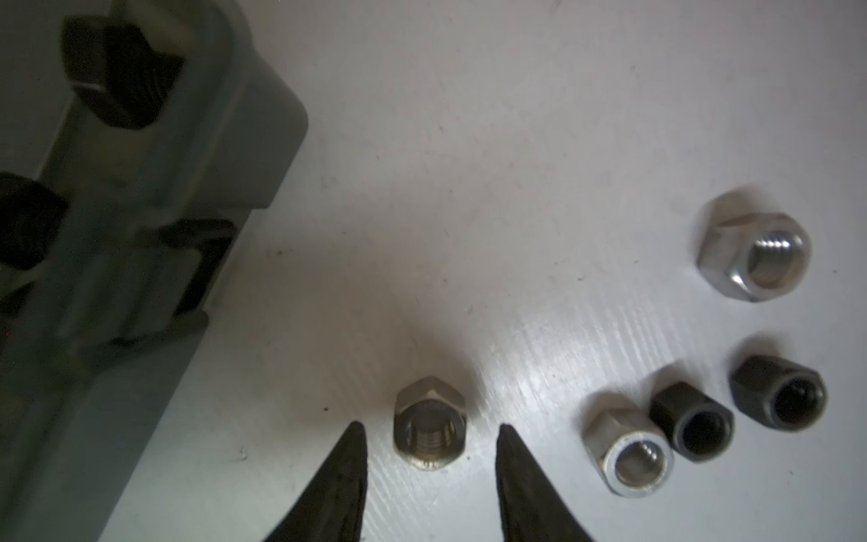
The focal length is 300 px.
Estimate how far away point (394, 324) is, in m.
0.103
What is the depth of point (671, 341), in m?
0.104
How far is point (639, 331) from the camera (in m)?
0.103
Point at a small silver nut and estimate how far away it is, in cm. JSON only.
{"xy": [754, 258], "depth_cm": 9.7}
